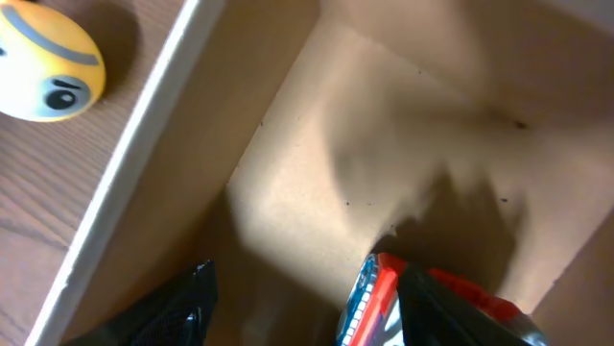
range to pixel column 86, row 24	0.181 m
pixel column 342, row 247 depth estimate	0.174 m
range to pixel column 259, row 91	0.143 m
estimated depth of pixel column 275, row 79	0.155 m
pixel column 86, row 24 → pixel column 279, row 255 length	0.176 m
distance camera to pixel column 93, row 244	0.085 m
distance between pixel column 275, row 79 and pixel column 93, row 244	0.106 m
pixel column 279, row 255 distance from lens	0.179 m
